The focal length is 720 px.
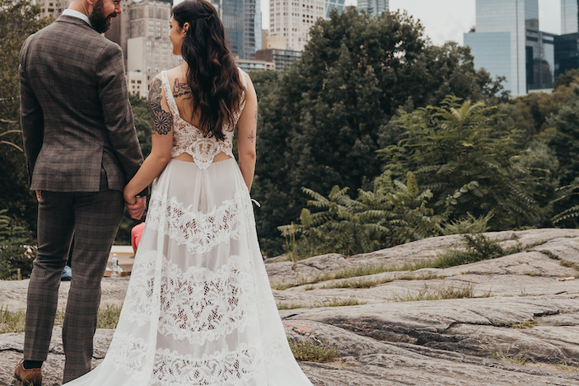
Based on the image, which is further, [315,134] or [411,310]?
[315,134]

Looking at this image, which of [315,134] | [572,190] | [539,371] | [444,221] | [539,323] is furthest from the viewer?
[315,134]

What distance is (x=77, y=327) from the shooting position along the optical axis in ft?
13.4

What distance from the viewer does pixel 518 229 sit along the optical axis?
37.7 ft

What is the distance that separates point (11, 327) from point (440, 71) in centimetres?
2571

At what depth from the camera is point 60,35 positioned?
3973 millimetres

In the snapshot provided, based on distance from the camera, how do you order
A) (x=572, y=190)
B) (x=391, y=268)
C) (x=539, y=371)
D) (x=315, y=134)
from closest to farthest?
(x=539, y=371)
(x=391, y=268)
(x=572, y=190)
(x=315, y=134)

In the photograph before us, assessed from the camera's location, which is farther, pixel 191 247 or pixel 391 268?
pixel 391 268

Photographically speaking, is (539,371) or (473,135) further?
(473,135)

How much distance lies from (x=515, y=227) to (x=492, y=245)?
4399mm

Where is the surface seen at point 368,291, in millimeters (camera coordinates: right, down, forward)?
(818, 1011, 7536)

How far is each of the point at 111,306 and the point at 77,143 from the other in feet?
10.2

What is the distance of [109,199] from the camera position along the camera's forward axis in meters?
4.07

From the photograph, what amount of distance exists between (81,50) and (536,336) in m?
3.73

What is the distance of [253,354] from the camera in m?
3.88

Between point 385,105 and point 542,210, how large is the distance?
16035 mm

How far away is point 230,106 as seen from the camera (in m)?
3.92

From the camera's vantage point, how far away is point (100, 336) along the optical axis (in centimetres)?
518

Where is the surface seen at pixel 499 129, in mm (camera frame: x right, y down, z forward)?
(7341, -2243, 25110)

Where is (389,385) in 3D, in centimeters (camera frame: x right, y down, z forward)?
(61, 117, 449)

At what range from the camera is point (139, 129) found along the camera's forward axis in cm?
4149

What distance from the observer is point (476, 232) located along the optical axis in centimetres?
1045

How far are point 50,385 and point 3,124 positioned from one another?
18.6 meters
